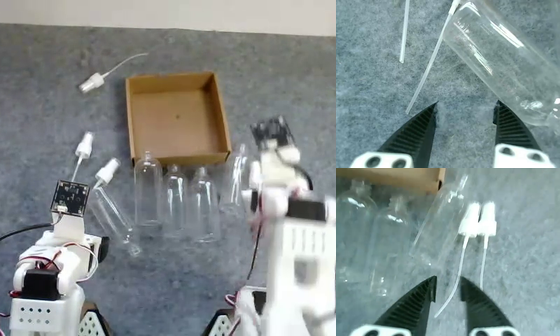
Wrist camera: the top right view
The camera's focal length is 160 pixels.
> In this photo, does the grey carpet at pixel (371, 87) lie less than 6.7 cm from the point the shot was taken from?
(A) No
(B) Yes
A
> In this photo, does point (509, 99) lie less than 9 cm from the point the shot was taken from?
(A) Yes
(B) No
B
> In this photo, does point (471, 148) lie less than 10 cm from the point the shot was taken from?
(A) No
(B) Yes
A
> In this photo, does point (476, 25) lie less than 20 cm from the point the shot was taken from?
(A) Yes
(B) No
A
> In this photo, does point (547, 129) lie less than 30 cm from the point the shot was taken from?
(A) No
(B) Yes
B
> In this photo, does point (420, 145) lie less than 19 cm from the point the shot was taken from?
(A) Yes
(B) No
A
